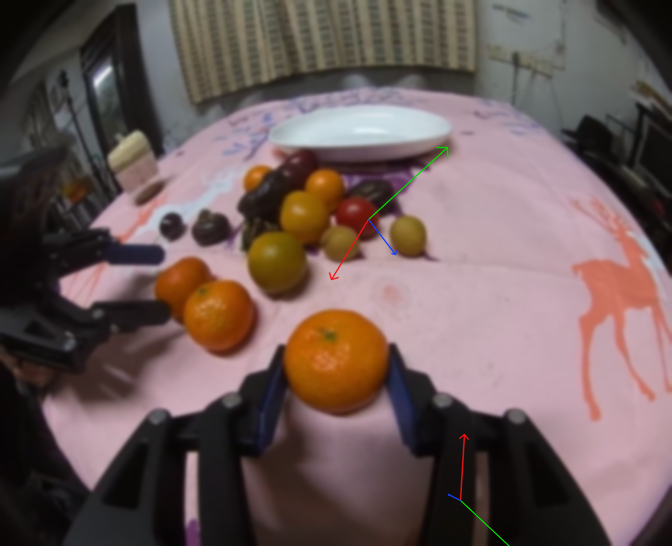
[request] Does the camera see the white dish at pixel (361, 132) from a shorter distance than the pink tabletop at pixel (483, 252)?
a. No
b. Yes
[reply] a
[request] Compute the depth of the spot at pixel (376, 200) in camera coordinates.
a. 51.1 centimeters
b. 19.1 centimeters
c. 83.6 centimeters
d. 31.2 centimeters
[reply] b
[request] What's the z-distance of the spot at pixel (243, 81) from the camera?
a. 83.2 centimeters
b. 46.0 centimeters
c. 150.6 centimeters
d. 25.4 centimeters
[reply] a
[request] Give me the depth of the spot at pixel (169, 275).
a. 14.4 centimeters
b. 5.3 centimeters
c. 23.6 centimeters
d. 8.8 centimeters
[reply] a
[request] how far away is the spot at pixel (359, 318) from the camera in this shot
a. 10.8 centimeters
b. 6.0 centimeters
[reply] a
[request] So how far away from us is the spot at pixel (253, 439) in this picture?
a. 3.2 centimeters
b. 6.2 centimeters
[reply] b
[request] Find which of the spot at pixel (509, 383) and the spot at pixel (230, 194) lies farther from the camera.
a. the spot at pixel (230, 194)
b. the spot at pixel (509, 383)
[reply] a
